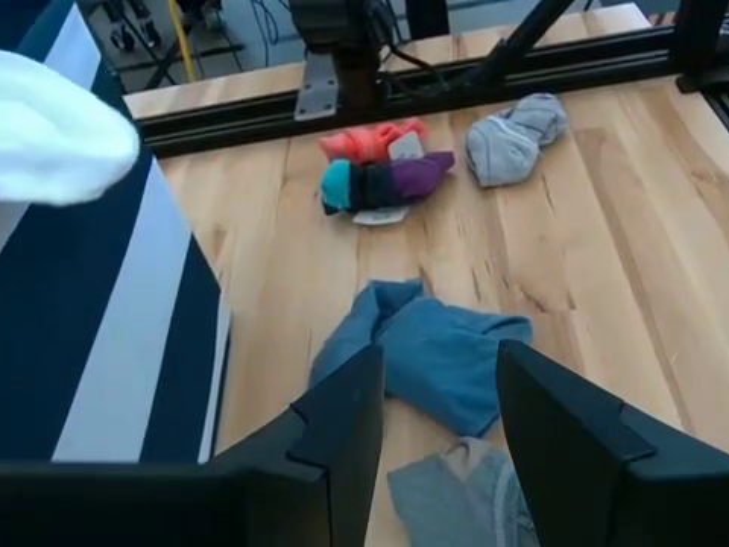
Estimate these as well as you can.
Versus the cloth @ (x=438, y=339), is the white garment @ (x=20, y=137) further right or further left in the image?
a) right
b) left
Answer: b)
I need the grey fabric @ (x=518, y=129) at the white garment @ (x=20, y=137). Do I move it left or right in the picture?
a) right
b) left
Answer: b)
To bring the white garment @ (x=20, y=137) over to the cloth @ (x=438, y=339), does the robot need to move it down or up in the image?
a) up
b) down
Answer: b)
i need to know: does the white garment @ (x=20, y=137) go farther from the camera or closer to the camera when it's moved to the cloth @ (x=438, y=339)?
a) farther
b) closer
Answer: a)
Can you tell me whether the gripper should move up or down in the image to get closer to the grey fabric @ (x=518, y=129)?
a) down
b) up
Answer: b)
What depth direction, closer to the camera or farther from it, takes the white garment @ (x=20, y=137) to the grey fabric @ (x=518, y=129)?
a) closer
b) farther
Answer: b)
